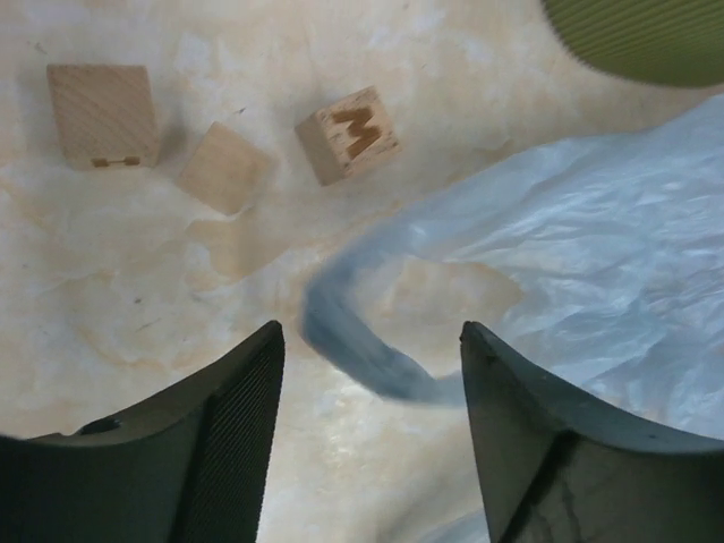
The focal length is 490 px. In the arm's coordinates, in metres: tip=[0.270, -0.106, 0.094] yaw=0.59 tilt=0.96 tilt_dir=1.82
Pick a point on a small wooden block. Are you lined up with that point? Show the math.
Small wooden block: at (349, 141)
Where the gripper would land if lowered straight down: (295, 315)
Error right in the image ≈ 0.012 m
Error up in the image ≈ 0.074 m
Image right, in the arm's axes = (cos(yaw), sin(yaw)) = (cos(0.59), sin(0.59)) = (0.831, 0.556)
Image up, in the arm's axes = (-sin(yaw), cos(yaw)) = (-0.556, 0.831)
Move = error right × image right + error up × image up = 0.012 × (0.831, 0.556) + 0.074 × (-0.556, 0.831) = (-0.031, 0.068) m
Target = tip + move = (0.270, -0.106) + (-0.031, 0.068) = (0.239, -0.038) m
Length of the move = √((-0.031)² + 0.068²) = 0.075 m
Lined up (within 0.02 m)? 0.075 ≥ 0.02, so no
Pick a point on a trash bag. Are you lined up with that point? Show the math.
Trash bag: at (620, 220)
Where the gripper would land if lowered straight down: (295, 315)
Error right in the image ≈ 0.158 m
Error up in the image ≈ 0.048 m
Image right, in the arm's axes = (cos(yaw), sin(yaw)) = (cos(0.59), sin(0.59)) = (0.831, 0.556)
Image up, in the arm's axes = (-sin(yaw), cos(yaw)) = (-0.556, 0.831)
Move = error right × image right + error up × image up = 0.158 × (0.831, 0.556) + 0.048 × (-0.556, 0.831) = (0.105, 0.128) m
Target = tip + move = (0.270, -0.106) + (0.105, 0.128) = (0.375, 0.022) m
Length of the move = √(0.105² + 0.128²) = 0.166 m
Lined up (within 0.02 m)? 0.166 ≥ 0.02, so no
